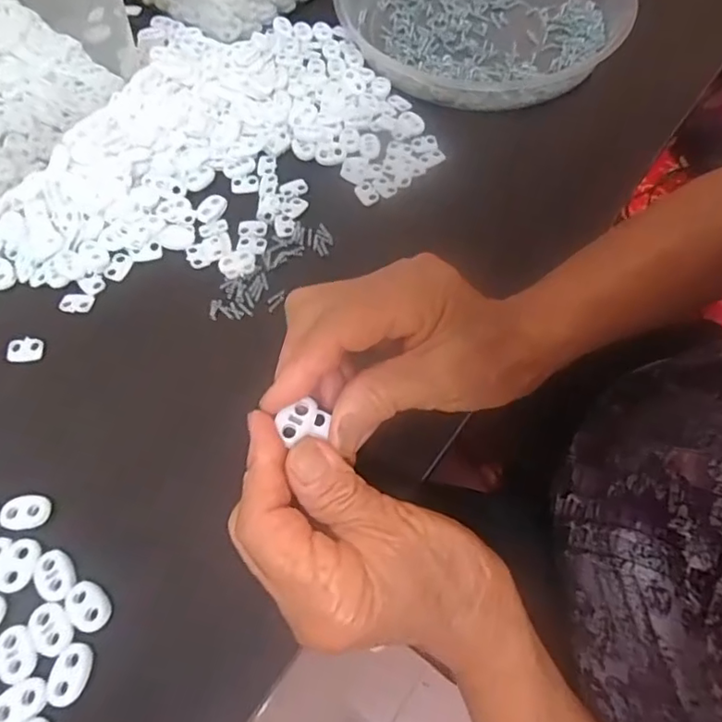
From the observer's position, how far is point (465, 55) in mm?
423

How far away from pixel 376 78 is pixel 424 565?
354 mm

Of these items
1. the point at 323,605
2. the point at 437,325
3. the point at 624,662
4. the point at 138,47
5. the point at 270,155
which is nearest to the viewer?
the point at 323,605

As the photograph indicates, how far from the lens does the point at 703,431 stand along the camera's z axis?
0.323 meters

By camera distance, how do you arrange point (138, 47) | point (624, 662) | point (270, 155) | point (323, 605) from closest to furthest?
point (323, 605), point (624, 662), point (270, 155), point (138, 47)

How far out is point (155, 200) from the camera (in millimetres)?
373

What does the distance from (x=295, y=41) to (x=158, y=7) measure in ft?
0.419

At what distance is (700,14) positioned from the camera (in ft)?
2.679

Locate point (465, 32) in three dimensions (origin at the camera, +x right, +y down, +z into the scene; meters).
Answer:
(0.087, -0.274, 0.435)

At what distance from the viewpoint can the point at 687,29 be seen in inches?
33.32

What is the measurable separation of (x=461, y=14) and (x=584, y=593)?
454 mm

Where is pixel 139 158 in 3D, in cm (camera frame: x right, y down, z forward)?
(-14.7, -13.6, 37.4)

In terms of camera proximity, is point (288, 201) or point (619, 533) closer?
point (619, 533)

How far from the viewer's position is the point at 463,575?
218 mm

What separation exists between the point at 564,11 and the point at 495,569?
0.452 meters

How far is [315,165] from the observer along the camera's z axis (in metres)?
0.384

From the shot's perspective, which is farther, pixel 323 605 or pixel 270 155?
pixel 270 155

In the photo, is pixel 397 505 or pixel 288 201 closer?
pixel 397 505

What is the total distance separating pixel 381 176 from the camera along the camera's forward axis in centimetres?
38.0

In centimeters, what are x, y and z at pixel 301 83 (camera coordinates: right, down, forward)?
(-4.5, -21.4, 41.5)

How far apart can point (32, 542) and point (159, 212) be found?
7.88 inches

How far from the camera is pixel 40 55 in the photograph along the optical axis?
16.86 inches

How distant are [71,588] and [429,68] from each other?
401 millimetres
